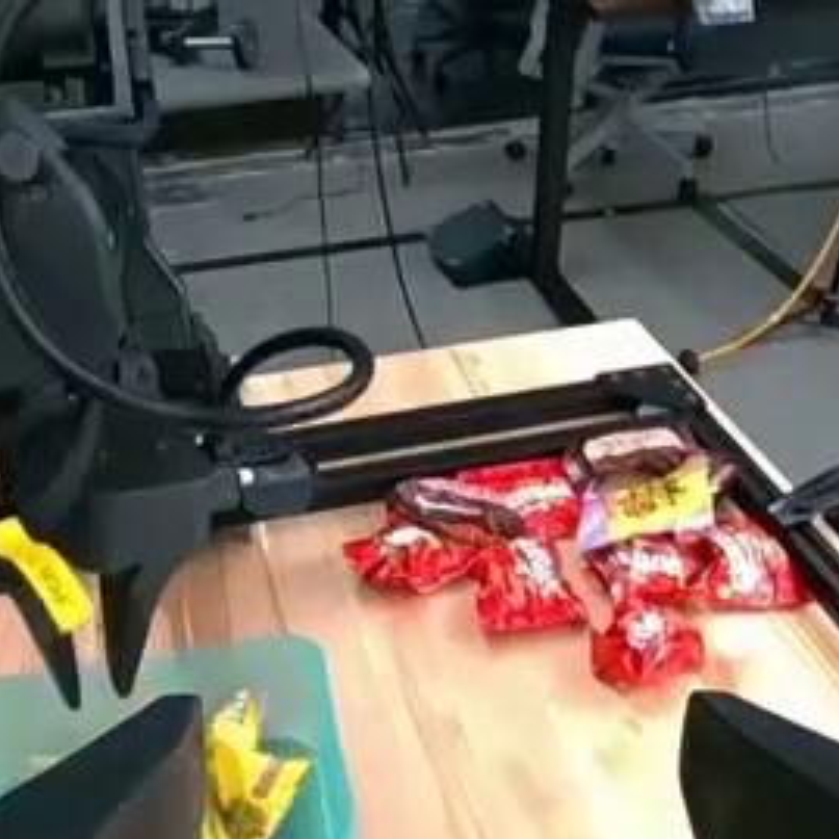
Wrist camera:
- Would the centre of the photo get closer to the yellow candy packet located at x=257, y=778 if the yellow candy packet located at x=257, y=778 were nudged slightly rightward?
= yes
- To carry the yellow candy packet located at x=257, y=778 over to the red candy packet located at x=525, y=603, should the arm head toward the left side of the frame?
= no
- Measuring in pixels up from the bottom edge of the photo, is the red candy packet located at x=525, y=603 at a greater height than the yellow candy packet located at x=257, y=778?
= yes
